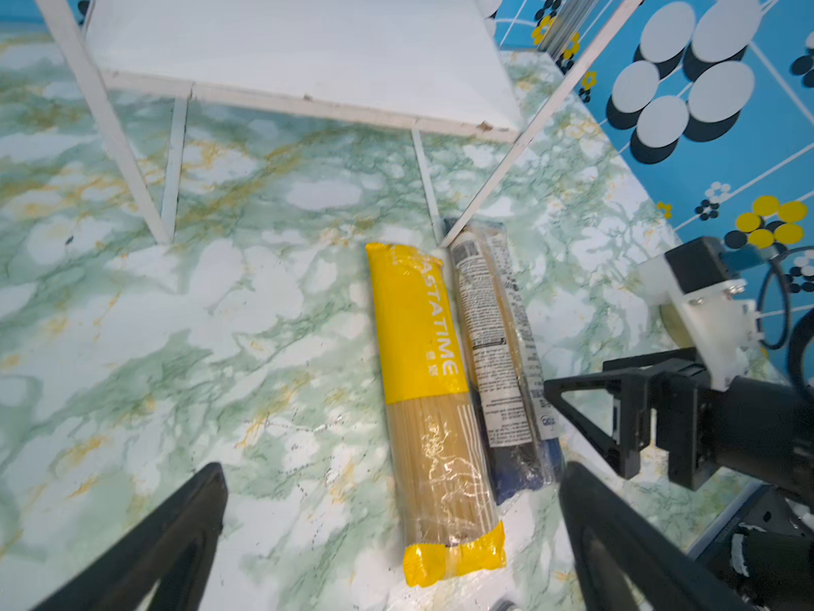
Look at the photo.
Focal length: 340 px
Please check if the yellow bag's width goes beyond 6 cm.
Yep.
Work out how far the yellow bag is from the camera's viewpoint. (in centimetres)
25.4 cm.
